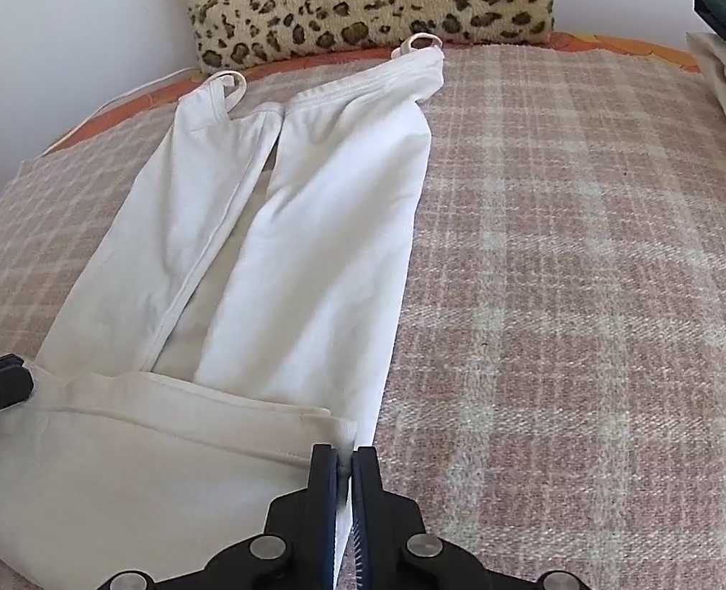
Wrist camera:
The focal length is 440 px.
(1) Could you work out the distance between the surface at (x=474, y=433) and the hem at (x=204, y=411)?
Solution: 0.088 m.
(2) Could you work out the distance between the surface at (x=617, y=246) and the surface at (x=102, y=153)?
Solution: 0.442 m.
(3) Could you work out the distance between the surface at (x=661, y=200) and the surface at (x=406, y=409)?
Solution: 0.160 m.
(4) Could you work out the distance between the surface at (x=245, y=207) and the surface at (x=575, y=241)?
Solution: 0.157 m.
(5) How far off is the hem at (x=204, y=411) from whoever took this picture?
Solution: 0.137 m.
